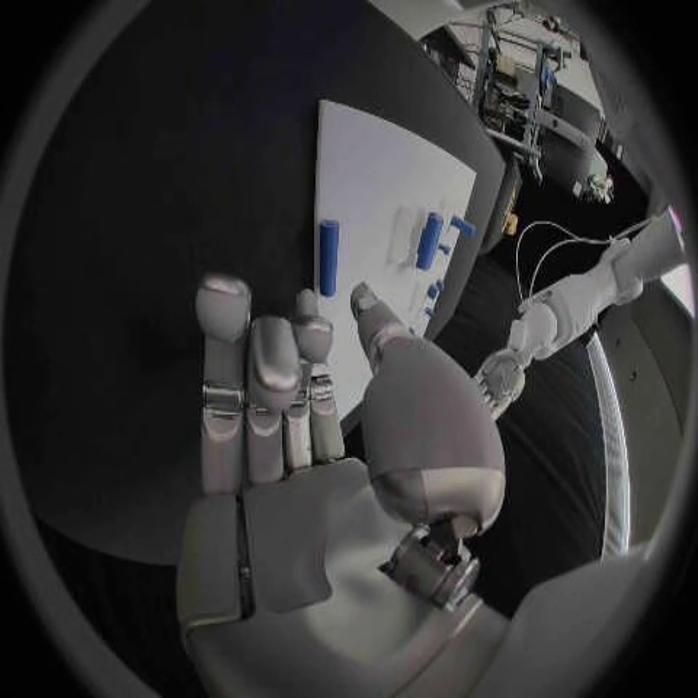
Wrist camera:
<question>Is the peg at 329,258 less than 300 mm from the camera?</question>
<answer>Yes</answer>
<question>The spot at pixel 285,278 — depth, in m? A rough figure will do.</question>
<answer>0.15 m from the camera.</answer>
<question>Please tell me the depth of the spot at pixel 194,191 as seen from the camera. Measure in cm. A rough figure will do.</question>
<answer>7 cm or so.</answer>
